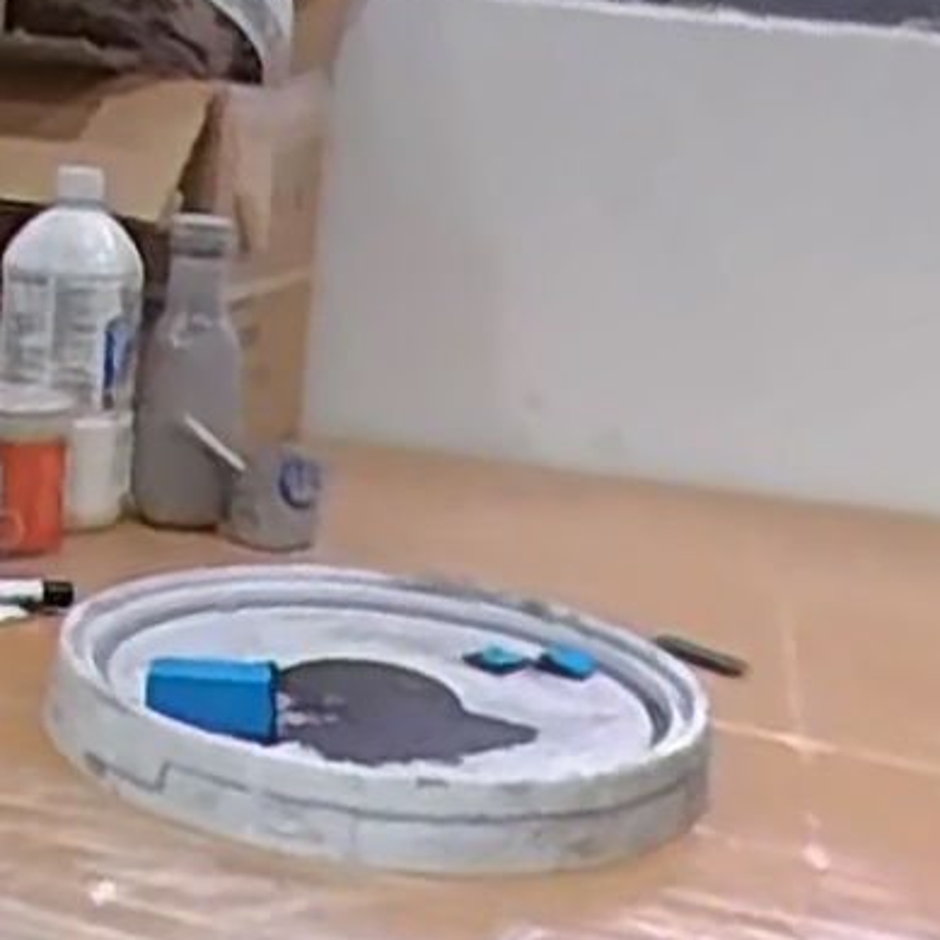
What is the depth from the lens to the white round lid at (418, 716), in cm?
85.5
